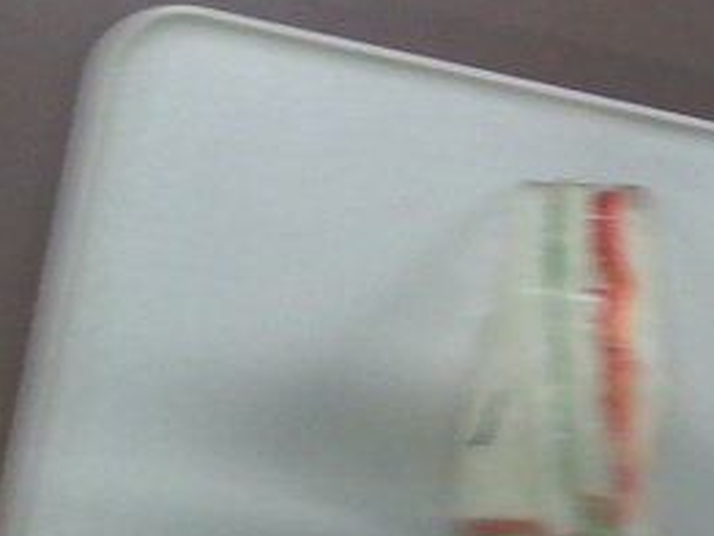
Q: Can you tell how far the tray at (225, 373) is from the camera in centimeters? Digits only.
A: 41.4
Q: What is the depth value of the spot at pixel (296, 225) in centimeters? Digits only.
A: 40.9
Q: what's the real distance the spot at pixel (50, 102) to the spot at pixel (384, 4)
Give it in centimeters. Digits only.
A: 13.3
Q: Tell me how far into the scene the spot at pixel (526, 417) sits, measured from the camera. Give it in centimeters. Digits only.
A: 41.1
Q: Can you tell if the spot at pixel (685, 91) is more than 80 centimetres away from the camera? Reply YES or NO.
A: NO
